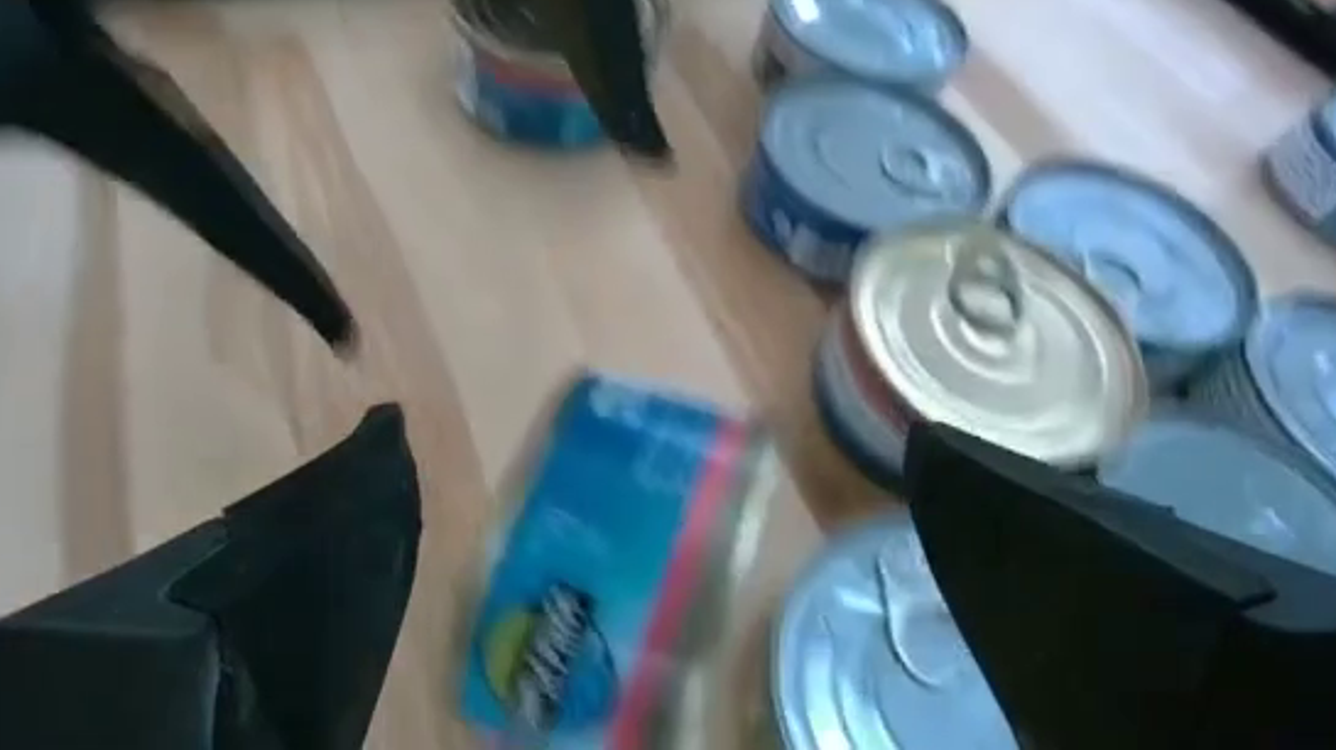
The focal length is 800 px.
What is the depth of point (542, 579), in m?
0.14
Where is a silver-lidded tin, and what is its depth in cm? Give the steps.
Position in the image: (859, 23)
Edge pixels: (762, 19), (960, 28)
Size in pixels = sqrt((960 - 762)**2 + (28 - 19)**2) = 198 px
True size ~ 8.7 cm
Distance from the camera = focal length * true size / size in pixels = 800 * 8.7 / 198 = 35.2 cm
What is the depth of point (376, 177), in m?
0.30
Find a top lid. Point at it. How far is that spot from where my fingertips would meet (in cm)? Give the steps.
Where the fingertips would meet: at (677, 450), depth ~ 10.9 cm
Top lid: at (998, 344), depth ~ 23.1 cm
Forward = object depth - fingertip depth = 23.1 - 10.9 = 12.2 cm
Right of the fingertips ~ 10.6 cm
Down from the fingertips ~ -1.0 cm
Distance = sqrt(forward**2 + right**2 + down**2) = sqrt(12.2**2 + 10.6**2 + (-1.0)**2) = 16.2 cm
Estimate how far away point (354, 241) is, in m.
0.28
